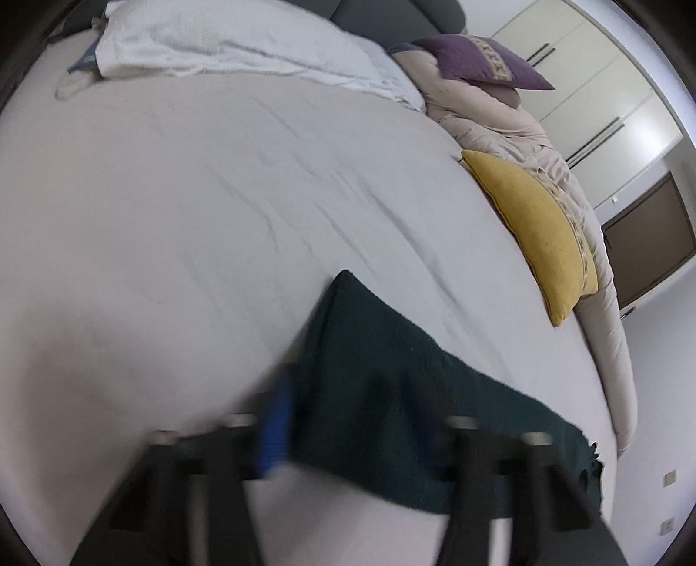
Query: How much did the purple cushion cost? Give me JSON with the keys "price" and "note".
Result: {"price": null, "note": "I can't tell what it cost from a photo; no price is visible."}
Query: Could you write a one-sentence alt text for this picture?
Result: A gripper reaches over a pale bed with a dark green cloth lying on it and cushions along the far side.
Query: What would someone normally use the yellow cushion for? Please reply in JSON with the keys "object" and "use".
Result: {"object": "yellow cushion", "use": "resting or leaning on for comfort, and decorating a bed or sofa"}
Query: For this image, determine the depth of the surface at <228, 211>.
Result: 14.8 centimetres
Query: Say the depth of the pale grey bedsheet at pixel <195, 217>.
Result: 13.5 centimetres
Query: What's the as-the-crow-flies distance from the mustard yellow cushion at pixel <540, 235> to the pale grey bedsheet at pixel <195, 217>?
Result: 58.1 centimetres
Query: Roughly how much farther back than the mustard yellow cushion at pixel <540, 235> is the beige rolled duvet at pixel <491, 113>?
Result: 18.8 centimetres
